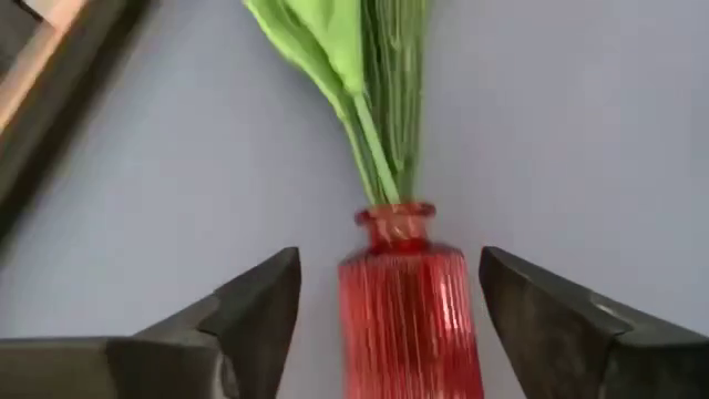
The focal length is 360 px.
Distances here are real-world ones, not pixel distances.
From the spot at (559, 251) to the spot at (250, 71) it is 179 mm.
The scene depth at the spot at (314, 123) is 181 mm.
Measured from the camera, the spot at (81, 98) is 171 mm away.
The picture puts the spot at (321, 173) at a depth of 177 mm.
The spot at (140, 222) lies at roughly 171 mm from the camera.
